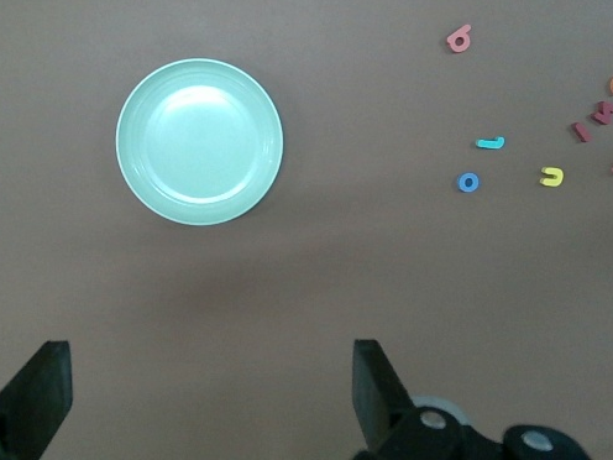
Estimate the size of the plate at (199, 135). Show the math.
Physical span: about 19.7 cm
Opposite edges: (199, 58), (199, 224)
Span in the image = 224 - 58 = 166 px
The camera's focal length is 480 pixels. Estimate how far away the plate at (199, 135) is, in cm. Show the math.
Depth = focal length * physical span / span in the image = 480 * 19.7 / 166 = 57.0 cm
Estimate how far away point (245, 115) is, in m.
0.582
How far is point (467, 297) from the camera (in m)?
0.622
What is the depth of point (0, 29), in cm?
56.9
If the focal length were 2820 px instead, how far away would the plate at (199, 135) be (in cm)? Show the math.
Depth = focal length * physical span / span in the image = 2820 * 19.7 / 166 = 334.7 cm
